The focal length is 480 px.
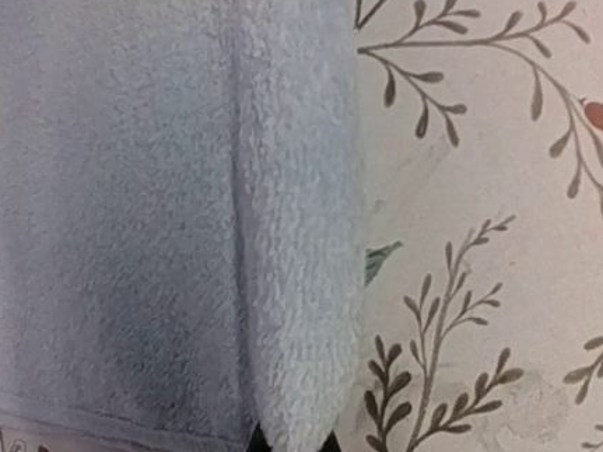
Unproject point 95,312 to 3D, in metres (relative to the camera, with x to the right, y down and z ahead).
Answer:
(-0.055, 0.024, 0.120)

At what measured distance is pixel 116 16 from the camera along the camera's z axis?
12.6 centimetres

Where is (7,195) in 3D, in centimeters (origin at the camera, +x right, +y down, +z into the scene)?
(-9.2, -0.9, 13.0)

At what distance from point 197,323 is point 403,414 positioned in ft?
0.176

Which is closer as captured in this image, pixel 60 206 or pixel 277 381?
pixel 277 381

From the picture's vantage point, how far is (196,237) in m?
0.114

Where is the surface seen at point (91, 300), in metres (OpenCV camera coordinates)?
(-0.057, 0.021, 0.120)

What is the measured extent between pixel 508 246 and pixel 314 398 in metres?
0.054

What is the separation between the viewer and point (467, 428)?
100 mm

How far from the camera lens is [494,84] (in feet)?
0.348

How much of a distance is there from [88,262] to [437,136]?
96mm

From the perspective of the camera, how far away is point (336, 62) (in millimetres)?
109

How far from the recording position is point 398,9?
113 millimetres

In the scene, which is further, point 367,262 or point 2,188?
point 2,188

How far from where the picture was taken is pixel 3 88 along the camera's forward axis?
0.135m

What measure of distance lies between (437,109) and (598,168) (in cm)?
4.2

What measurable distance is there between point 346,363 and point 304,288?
0.019 meters

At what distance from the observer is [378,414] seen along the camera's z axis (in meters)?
0.105

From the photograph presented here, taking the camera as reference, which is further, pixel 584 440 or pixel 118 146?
pixel 118 146

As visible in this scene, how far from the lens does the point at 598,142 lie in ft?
0.326

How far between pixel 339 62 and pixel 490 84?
0.037 metres
